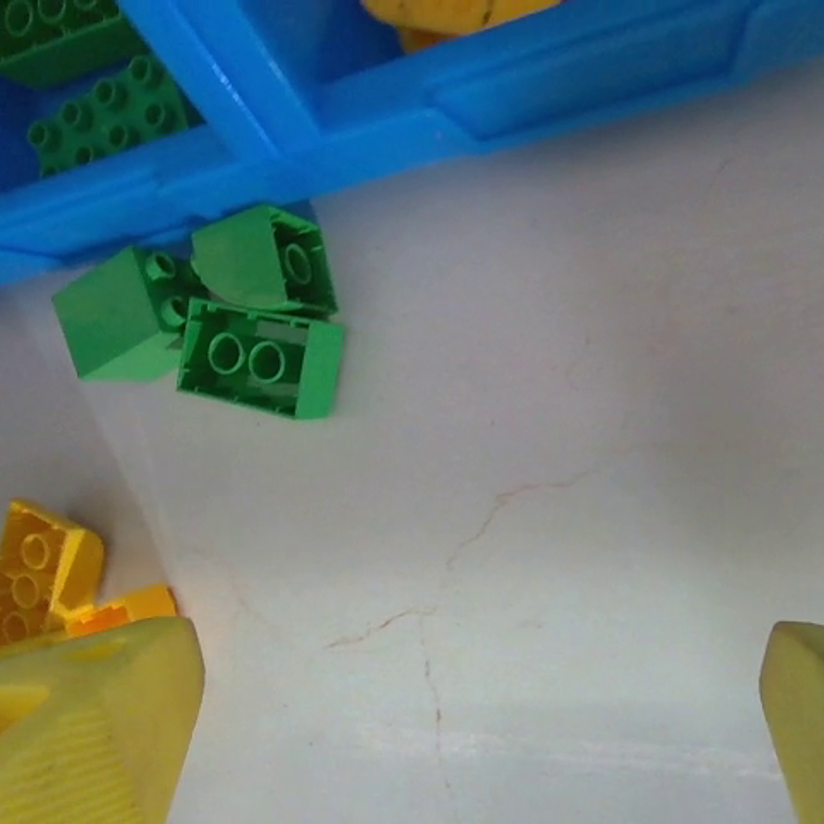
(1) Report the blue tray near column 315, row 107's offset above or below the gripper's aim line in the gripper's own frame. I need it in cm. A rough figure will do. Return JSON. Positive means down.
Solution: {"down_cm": -7}
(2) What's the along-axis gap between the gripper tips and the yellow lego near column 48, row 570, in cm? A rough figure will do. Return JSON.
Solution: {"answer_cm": 12}
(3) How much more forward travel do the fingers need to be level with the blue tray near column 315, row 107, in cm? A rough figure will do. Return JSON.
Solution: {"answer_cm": 11}
